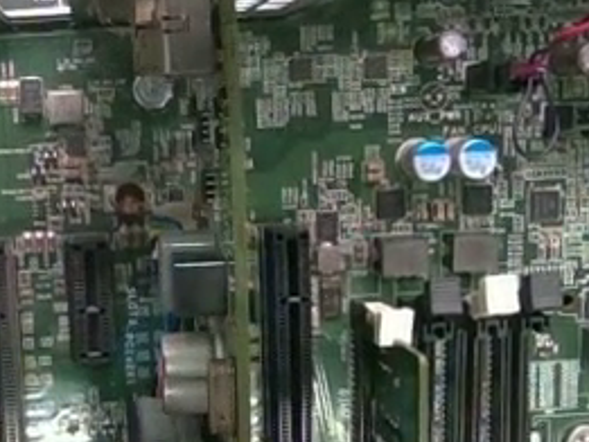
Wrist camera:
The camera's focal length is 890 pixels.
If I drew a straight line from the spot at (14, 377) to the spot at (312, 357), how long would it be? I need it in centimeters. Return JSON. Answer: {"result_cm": 6.4}
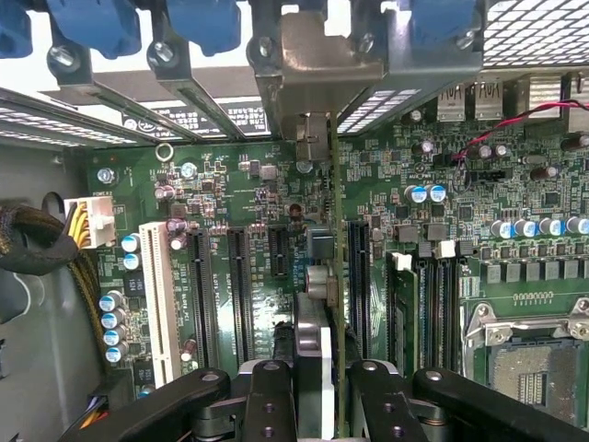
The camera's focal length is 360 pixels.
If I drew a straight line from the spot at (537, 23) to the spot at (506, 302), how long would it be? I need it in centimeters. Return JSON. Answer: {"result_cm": 14.3}
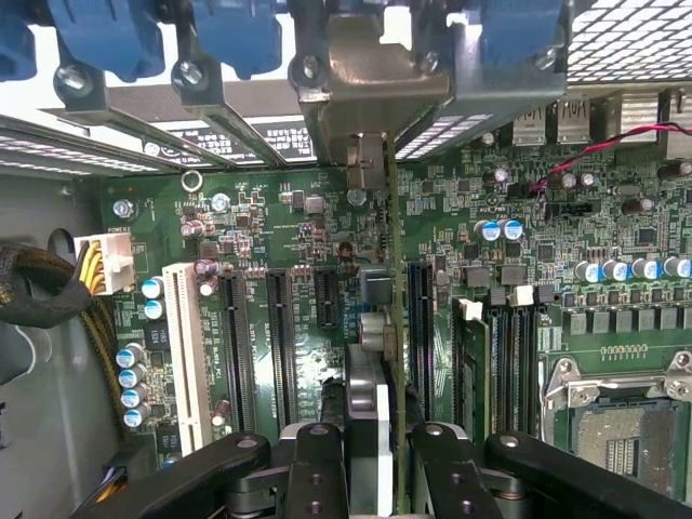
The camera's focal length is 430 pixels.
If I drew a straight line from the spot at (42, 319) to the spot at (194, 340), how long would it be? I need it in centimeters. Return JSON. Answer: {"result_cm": 6.1}
